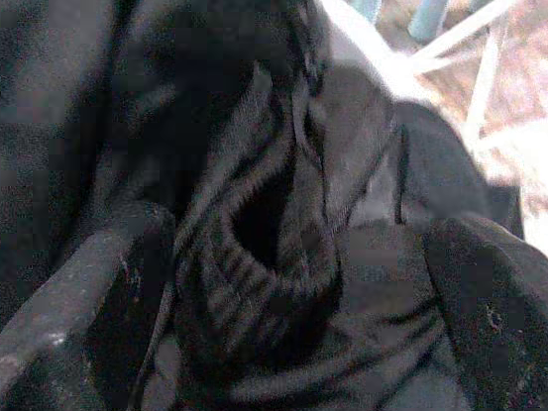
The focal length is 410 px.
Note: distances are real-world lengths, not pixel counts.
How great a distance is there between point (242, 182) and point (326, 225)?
28 millimetres

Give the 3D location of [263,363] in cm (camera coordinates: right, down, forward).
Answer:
(-0.3, 3.8, 9.7)

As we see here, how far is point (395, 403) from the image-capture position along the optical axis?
93 millimetres

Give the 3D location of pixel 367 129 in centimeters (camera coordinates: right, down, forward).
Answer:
(3.4, -2.7, 14.5)

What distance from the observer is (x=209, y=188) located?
0.390ft

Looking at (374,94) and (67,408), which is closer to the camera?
(67,408)

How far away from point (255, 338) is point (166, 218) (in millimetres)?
35

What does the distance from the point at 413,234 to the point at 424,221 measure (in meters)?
0.01

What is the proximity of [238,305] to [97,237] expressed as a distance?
3.7cm

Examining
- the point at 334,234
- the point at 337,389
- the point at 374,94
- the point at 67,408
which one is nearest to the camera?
the point at 67,408

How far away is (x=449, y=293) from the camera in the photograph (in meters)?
0.09

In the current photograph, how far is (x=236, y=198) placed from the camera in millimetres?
115

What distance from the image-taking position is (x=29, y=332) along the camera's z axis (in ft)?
0.18

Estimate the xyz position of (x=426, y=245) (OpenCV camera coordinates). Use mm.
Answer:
(37, 10, 97)

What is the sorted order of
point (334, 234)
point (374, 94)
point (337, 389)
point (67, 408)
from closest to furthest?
1. point (67, 408)
2. point (337, 389)
3. point (334, 234)
4. point (374, 94)

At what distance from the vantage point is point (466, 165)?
14.4 cm

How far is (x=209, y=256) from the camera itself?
101 millimetres

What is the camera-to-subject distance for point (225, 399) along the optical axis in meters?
0.10

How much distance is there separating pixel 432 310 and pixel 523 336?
37 millimetres

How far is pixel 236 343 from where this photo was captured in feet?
0.32

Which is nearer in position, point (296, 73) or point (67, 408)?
point (67, 408)

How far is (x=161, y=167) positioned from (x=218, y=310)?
56mm

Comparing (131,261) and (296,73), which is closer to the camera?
(131,261)
